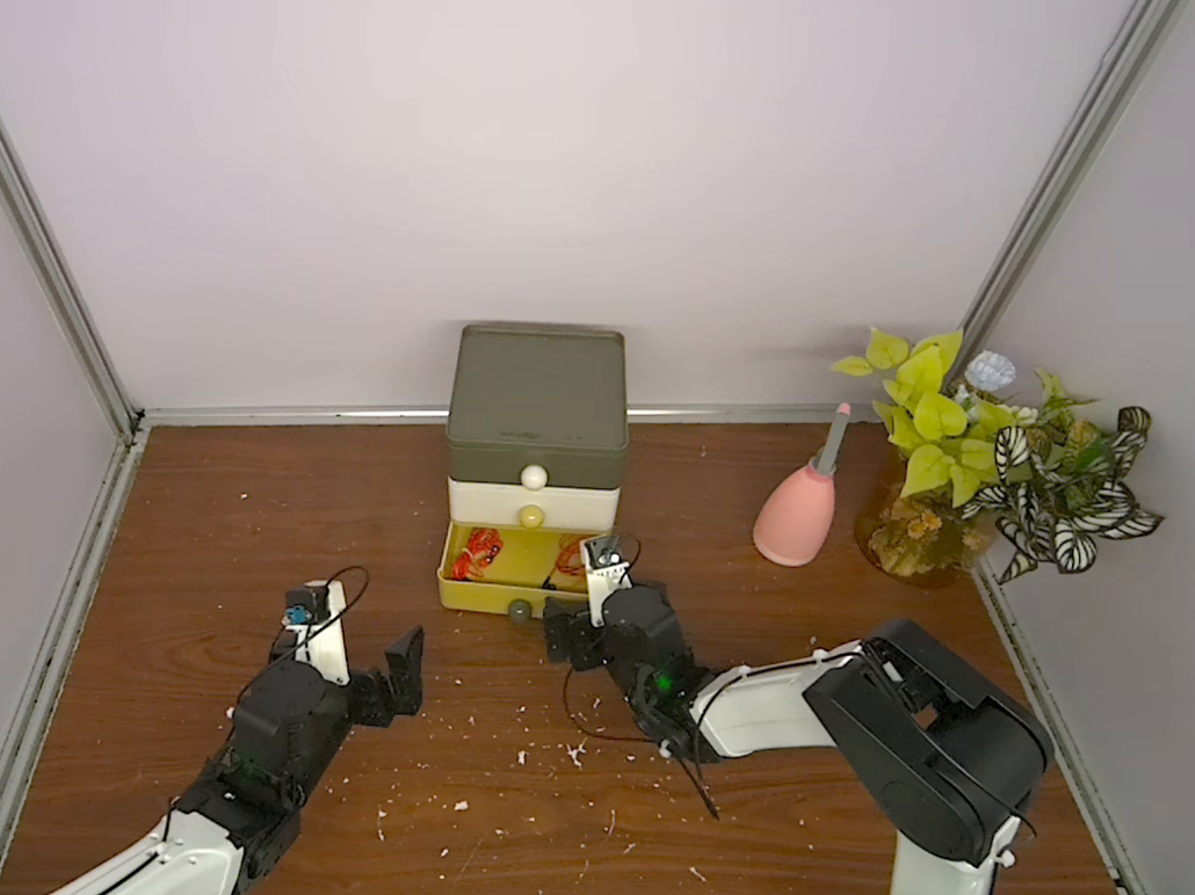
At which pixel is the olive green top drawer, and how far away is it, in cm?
(569, 448), 92.4 cm
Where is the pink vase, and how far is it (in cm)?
(794, 524), 103.1 cm
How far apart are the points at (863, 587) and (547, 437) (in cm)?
47.4
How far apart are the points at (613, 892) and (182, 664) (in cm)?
54.3
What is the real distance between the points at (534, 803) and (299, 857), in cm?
24.4
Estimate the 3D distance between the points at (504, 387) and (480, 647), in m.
0.308
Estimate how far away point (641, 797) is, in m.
0.885
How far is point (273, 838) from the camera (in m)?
0.638
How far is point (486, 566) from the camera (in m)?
1.056
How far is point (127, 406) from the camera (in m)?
1.252
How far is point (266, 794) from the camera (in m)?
0.662
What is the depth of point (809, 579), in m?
1.063
